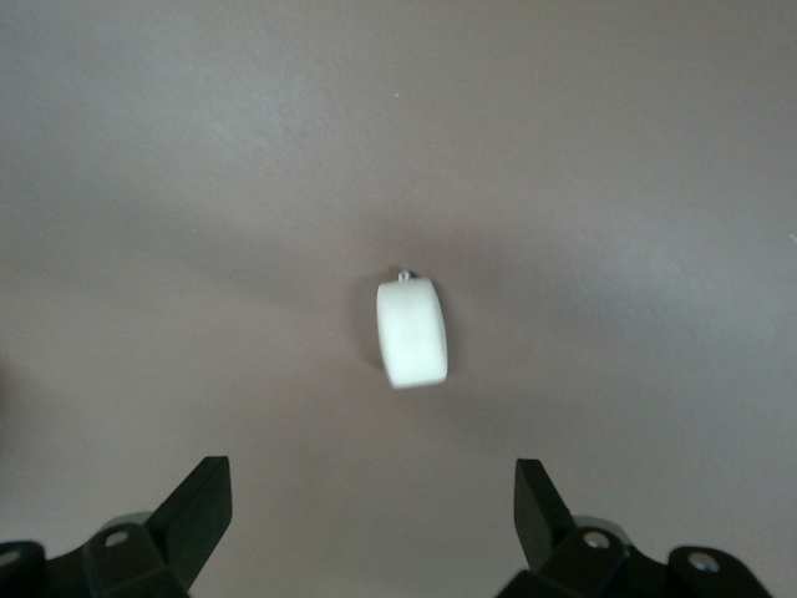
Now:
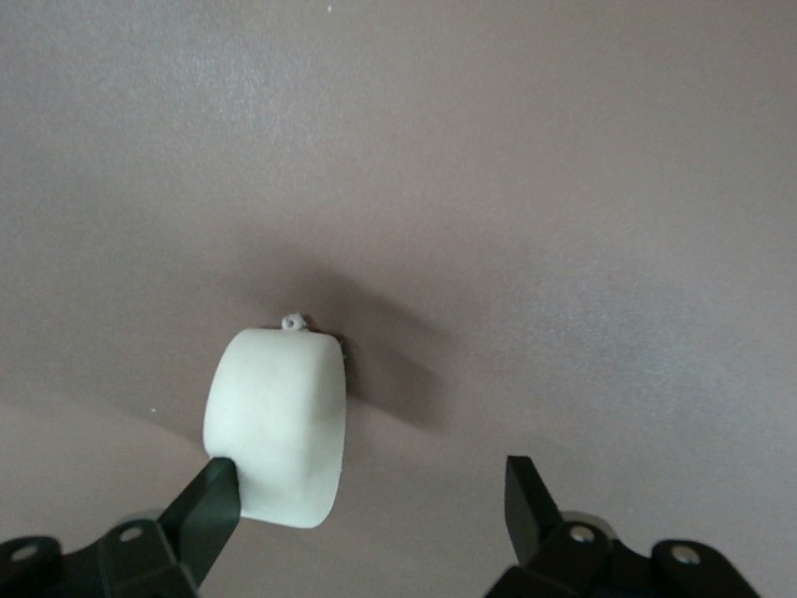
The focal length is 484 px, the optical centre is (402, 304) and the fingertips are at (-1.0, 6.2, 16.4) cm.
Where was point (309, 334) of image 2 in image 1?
[416, 281]
